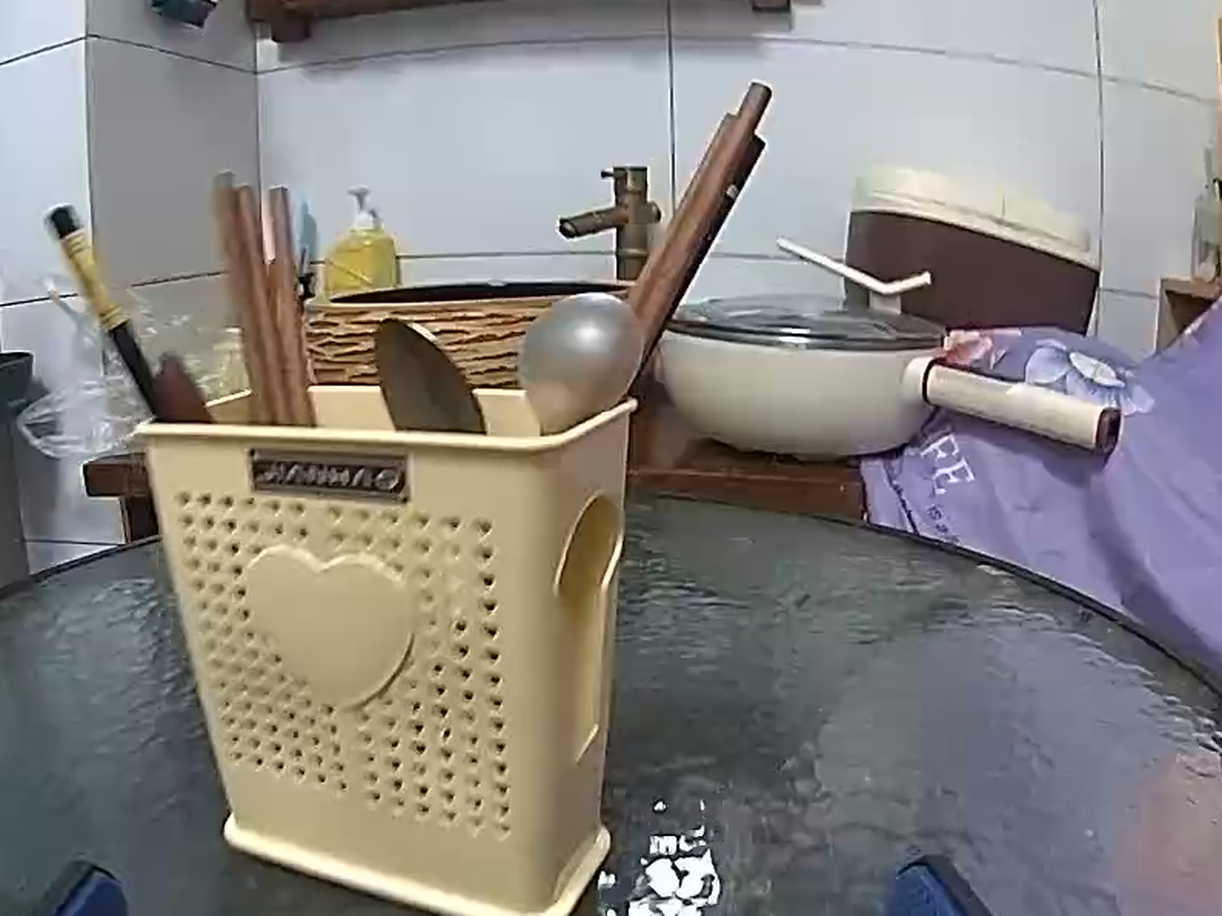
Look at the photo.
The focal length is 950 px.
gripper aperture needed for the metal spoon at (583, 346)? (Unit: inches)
1.5in

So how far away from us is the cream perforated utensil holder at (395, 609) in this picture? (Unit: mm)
257mm

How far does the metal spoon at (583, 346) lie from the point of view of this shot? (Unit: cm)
26.4cm

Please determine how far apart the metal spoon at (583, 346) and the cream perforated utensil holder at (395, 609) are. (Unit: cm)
9.2cm

